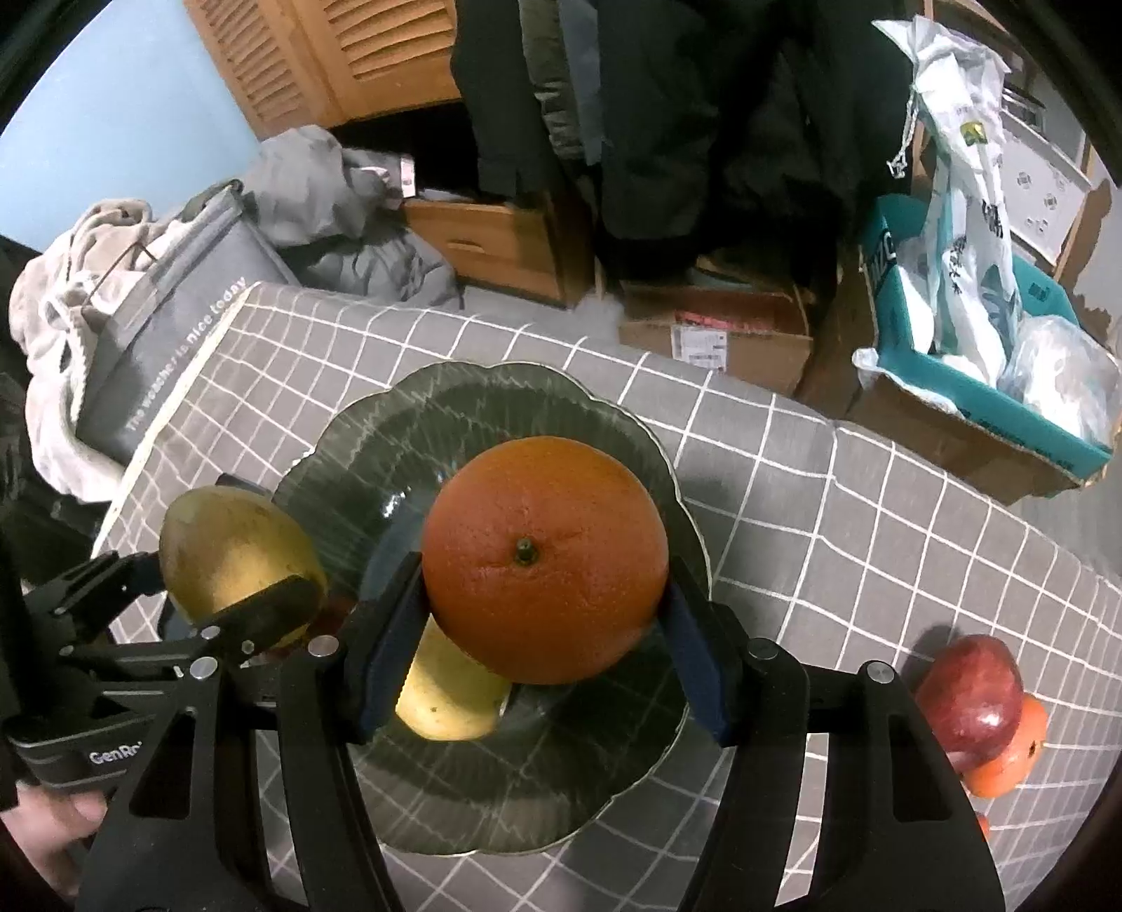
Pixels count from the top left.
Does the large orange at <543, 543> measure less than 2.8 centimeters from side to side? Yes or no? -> no
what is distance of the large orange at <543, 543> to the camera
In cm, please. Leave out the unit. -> 9
